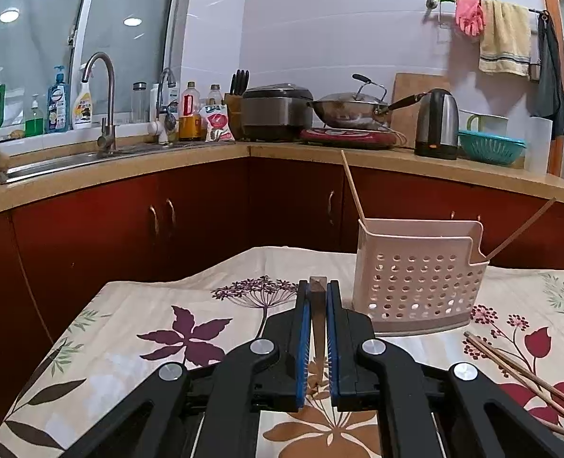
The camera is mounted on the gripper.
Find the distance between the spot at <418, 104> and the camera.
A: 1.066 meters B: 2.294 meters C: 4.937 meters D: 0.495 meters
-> A
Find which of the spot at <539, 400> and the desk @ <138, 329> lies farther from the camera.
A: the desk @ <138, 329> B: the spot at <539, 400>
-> A
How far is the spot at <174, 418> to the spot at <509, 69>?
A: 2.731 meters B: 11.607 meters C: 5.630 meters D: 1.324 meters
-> D
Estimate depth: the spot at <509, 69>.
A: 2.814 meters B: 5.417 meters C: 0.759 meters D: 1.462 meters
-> C
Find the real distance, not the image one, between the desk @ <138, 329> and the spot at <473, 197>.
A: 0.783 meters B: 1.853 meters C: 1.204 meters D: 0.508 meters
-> A
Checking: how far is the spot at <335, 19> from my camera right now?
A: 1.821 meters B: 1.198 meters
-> B
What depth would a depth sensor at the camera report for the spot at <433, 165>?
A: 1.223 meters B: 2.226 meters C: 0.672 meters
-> C
